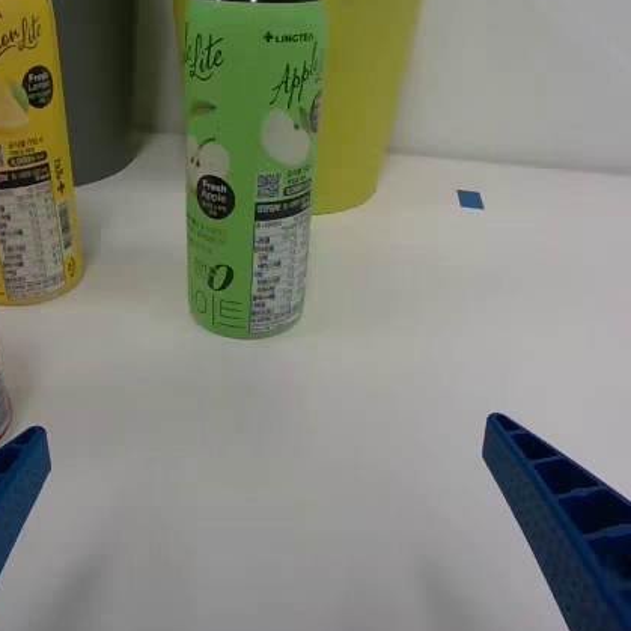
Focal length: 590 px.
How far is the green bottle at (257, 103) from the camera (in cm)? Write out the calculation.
Actual size ≈ 6.0 cm
Opposite edges: (184, 103), (320, 103)
Size in the image = 320 - 184 = 136 px
Distance from the camera = focal length · actual size / size in the image = 590 · 6.0 / 136 = 26.0 cm
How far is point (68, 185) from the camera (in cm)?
31.6
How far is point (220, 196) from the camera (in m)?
0.266
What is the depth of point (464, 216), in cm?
46.0
